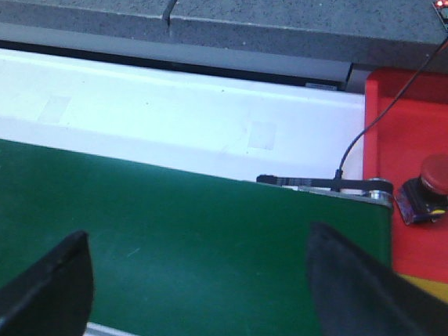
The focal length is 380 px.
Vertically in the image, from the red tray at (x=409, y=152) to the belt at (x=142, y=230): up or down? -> down
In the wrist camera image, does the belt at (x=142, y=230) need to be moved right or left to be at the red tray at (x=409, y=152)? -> right
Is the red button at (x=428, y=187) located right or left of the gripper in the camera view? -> right
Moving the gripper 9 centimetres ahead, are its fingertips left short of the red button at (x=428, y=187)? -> yes
